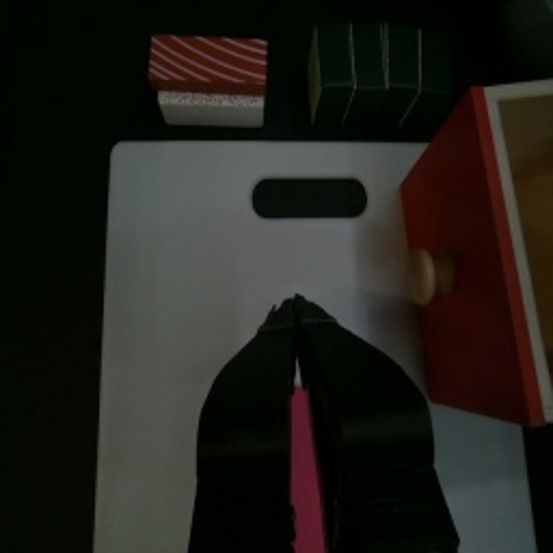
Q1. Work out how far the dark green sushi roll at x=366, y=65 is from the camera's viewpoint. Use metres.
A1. about 0.215 metres

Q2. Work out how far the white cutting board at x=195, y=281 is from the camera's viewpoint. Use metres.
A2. about 0.221 metres

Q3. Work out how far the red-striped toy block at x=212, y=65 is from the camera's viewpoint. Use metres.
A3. about 0.213 metres

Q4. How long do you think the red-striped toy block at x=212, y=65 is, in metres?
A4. about 0.072 metres

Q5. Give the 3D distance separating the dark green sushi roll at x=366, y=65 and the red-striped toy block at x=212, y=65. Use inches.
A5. about 3.9 inches

